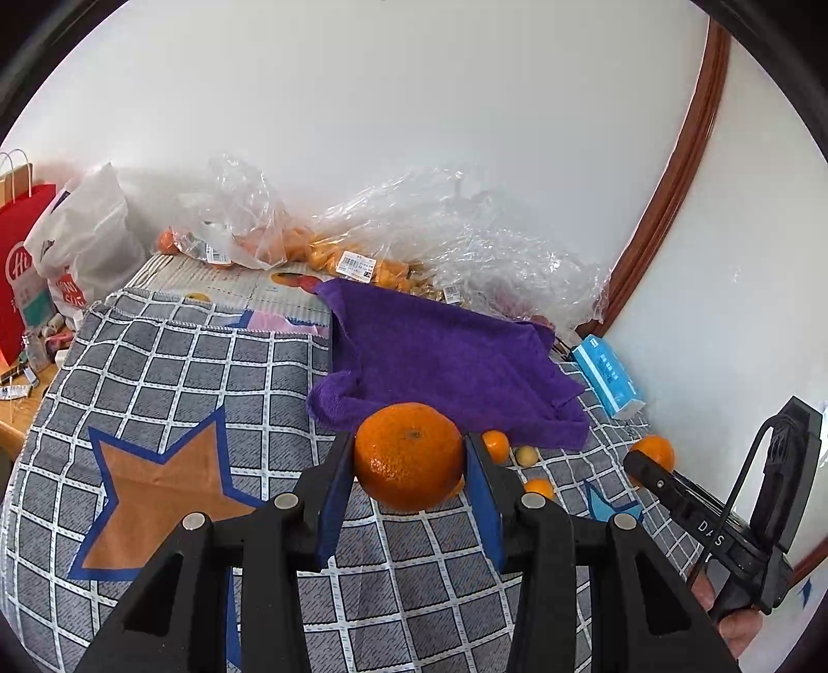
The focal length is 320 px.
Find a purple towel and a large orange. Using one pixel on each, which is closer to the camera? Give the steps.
Purple towel: at (487, 372), depth ≈ 41.3 cm
Large orange: at (409, 456), depth ≈ 10.2 cm
Comparison: 10.2 < 41.3
Closer: large orange
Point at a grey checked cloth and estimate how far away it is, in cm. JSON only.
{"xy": [409, 594], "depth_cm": 17.4}
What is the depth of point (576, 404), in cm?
38.8
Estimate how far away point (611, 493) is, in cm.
32.3
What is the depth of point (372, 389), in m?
0.313
